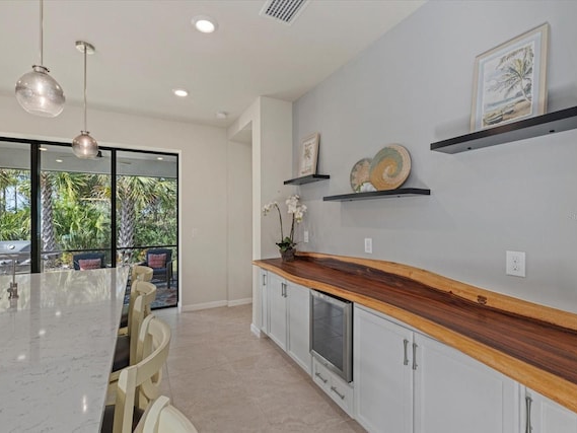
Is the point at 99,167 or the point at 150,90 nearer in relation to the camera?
the point at 150,90

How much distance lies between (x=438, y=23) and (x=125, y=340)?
2902 millimetres

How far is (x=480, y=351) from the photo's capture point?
117 cm

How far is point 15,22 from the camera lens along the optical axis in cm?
218

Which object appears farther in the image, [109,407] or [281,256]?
[281,256]

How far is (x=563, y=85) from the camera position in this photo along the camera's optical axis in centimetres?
141

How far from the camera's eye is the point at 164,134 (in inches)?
171

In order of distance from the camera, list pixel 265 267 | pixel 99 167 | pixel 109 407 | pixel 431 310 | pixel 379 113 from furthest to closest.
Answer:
pixel 99 167
pixel 265 267
pixel 379 113
pixel 431 310
pixel 109 407

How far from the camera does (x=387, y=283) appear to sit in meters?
2.21

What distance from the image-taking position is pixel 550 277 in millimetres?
1439

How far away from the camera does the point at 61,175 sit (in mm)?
3999

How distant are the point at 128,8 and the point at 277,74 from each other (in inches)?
55.1

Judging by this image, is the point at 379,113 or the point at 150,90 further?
the point at 150,90

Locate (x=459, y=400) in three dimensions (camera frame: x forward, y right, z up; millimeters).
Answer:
(1309, 733, -786)

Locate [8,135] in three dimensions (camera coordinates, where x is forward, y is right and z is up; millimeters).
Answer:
(3518, -3320, 961)

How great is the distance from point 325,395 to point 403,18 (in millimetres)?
2893

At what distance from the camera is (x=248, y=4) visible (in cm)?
206

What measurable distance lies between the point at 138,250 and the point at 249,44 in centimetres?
335

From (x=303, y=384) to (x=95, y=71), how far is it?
348 cm

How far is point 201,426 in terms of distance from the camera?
6.58 feet

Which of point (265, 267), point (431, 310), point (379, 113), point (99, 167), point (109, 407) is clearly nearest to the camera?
point (109, 407)

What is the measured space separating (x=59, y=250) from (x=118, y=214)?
850 millimetres

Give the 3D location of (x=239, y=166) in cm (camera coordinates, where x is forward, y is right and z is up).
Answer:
(490, -80, 81)
